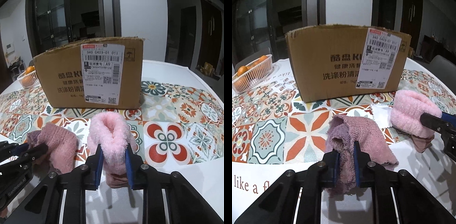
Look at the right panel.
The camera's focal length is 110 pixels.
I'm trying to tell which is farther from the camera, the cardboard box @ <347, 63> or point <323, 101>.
Point <323, 101>.
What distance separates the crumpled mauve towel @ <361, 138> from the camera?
12 cm.
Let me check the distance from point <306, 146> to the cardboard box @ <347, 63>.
16 cm.
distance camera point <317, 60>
16 cm.
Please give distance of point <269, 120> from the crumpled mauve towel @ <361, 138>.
20 cm.
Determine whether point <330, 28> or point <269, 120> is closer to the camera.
Point <330, 28>.
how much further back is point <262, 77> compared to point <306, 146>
18 cm.
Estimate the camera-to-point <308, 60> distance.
15 cm.
